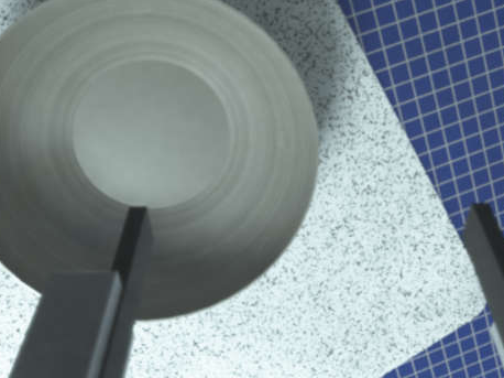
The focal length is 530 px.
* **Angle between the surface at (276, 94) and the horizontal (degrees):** 50
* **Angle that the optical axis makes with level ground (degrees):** 69
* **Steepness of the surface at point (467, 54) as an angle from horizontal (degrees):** 0
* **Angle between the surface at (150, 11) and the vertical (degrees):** 43
